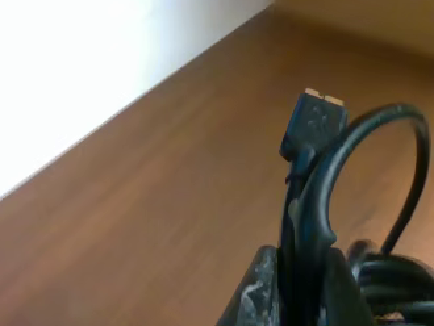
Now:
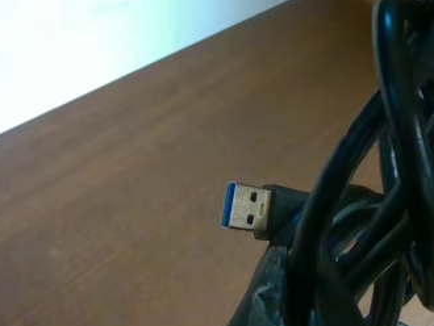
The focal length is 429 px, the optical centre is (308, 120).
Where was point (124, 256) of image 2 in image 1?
[142, 301]
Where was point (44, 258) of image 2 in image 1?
[62, 321]
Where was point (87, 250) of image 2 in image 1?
[104, 303]
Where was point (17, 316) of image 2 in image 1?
out of view
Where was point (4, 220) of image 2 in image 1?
[10, 295]
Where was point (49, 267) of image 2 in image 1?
out of view
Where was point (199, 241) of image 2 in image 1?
[211, 269]
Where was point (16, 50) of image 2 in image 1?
out of view
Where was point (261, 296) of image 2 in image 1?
on the gripper
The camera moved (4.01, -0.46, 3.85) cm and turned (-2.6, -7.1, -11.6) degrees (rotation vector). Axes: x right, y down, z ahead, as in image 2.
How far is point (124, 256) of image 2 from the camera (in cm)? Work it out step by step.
In image 1: (142, 301)
Lens distortion: small
Corrected for the turn = (142, 301) rotated by (2.6, 7.1, 11.6) degrees = (174, 242)
Parallax in x = 174 - 124 = 50 px
Pixels from centre = 174 - 308 = -134 px
Depth = (focal length × move right - pixels from centre × move ahead) / parallax = (429 × 4.01 - (-134) × 3.85) / 50 = (1720.29 - (-515.9)) / 50 = 2236.19 / 50 = 44.7 cm
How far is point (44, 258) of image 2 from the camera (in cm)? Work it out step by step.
In image 1: (62, 321)
Lens distortion: small
Corrected for the turn = (62, 321) rotated by (2.6, 7.1, 11.6) degrees = (102, 242)
Parallax in x = 102 - 44 = 58 px
Pixels from centre = 102 - 308 = -206 px
Depth = (focal length × move right - pixels from centre × move ahead) / parallax = (429 × 4.01 - (-206) × 3.85) / 58 = (1720.29 - (-793.1)) / 58 = 2513.39 / 58 = 43.3 cm
